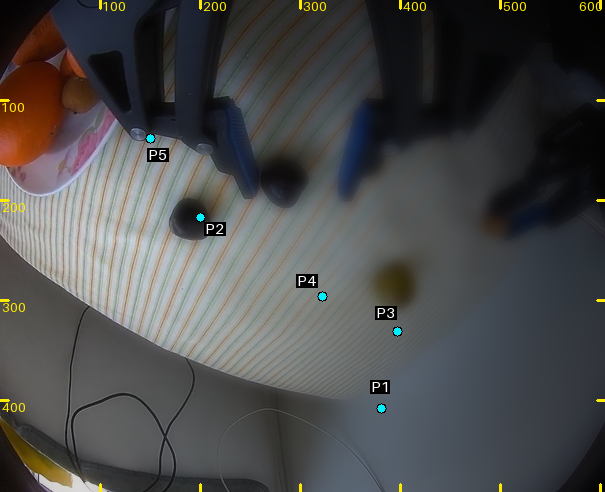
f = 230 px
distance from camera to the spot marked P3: 21.9 cm
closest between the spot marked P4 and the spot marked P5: the spot marked P5
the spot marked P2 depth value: 11.4 cm
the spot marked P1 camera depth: 26.3 cm
